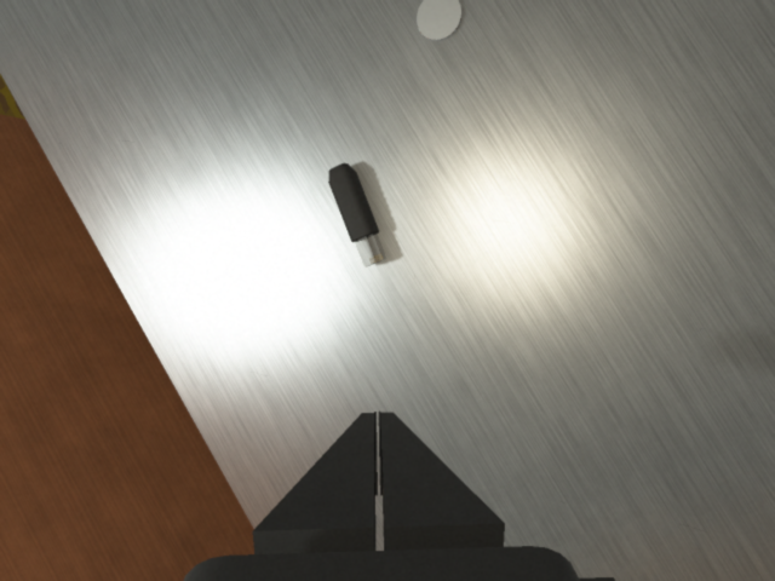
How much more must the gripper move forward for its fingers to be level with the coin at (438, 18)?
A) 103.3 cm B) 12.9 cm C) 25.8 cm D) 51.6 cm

B

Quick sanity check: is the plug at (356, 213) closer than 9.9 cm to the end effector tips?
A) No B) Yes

A

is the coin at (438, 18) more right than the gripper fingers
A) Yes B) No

A

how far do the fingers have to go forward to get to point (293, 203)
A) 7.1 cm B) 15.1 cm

B

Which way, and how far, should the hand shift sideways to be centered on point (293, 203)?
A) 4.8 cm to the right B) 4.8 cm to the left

B

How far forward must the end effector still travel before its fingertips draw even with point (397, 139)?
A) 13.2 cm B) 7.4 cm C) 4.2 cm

A

